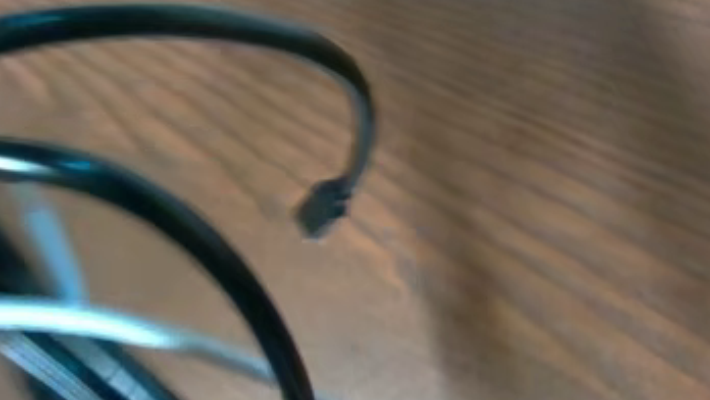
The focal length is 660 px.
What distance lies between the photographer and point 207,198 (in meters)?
0.337

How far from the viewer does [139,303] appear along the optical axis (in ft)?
1.089

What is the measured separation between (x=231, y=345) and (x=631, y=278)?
0.176 m

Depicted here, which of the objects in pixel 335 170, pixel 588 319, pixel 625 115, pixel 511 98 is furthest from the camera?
pixel 335 170

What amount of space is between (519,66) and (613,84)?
0.132ft

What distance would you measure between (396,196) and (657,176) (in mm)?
107

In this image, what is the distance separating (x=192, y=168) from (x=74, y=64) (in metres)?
0.121

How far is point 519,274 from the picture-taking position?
0.879 ft

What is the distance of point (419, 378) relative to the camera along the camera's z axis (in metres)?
0.269

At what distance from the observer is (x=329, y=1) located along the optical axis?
347 millimetres

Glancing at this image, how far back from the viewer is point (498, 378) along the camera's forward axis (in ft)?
0.845

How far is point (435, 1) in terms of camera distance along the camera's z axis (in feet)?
1.061

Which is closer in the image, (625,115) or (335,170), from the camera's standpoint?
(625,115)

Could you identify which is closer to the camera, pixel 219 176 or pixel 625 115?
pixel 625 115

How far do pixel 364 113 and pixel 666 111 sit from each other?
0.129 metres

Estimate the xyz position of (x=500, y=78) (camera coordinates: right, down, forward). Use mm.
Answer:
(64, -53, 299)

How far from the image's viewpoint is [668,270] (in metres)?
0.248

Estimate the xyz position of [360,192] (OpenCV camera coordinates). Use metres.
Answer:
(0.002, -0.003, 0.306)

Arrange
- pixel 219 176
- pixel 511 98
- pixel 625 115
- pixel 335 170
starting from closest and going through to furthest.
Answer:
pixel 625 115 → pixel 511 98 → pixel 335 170 → pixel 219 176

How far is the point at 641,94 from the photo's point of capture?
0.897ft

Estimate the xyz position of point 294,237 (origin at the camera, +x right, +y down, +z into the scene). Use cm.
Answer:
(-2.8, 1.8, 31.1)

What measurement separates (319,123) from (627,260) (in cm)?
15.3

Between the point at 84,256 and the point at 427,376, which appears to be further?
the point at 84,256
